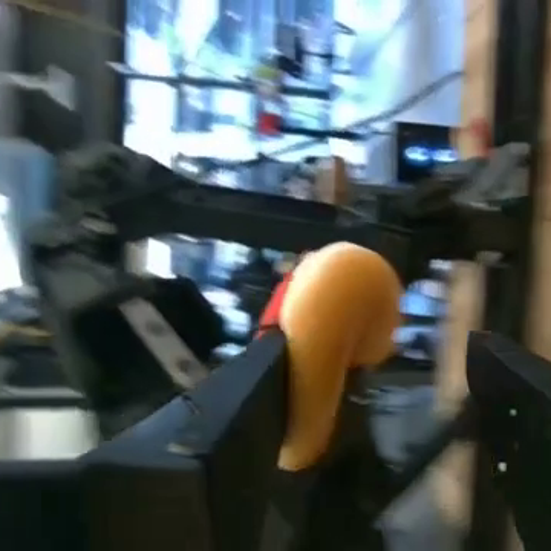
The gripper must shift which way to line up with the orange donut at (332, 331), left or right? left
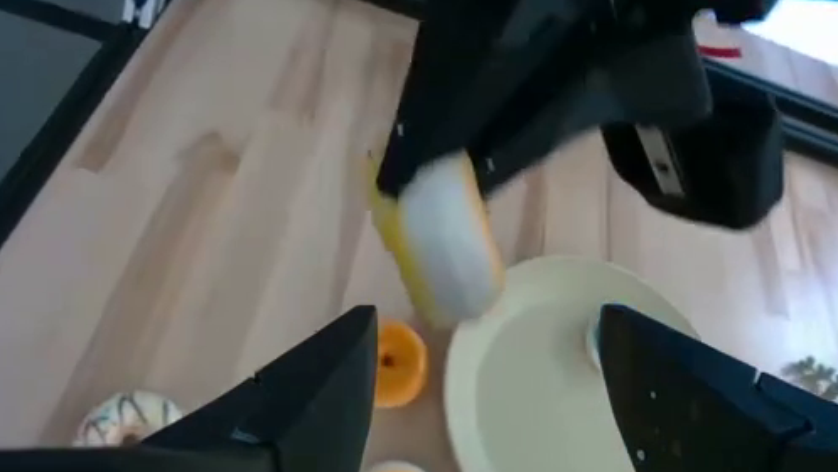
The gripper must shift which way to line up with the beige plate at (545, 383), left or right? right
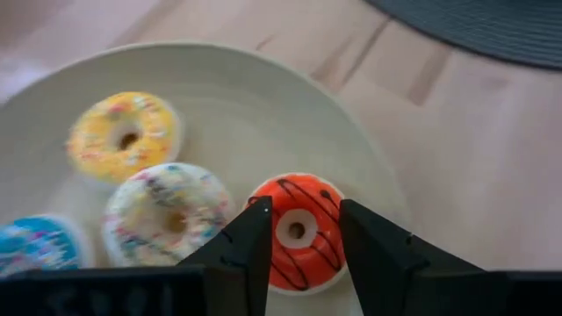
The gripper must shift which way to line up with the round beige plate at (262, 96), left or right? left
